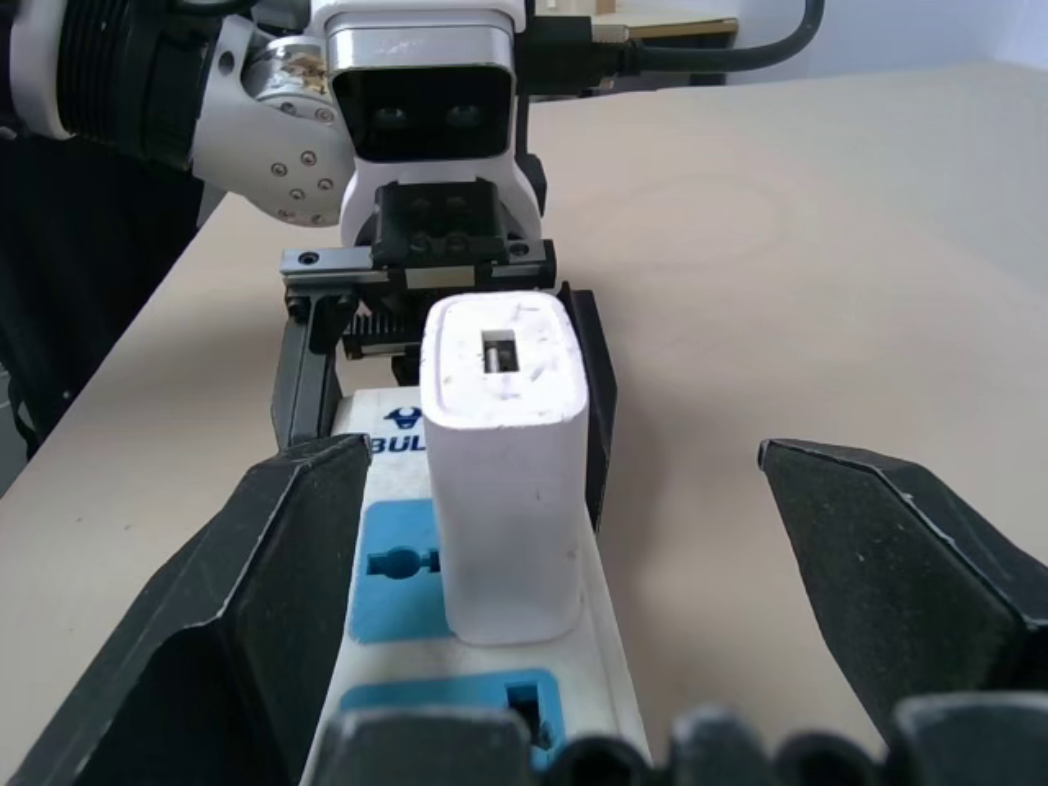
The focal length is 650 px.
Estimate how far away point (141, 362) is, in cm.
26.5
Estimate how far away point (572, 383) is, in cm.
9.9
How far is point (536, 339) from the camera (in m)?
0.106
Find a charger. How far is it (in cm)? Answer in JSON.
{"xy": [503, 465], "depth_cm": 9.5}
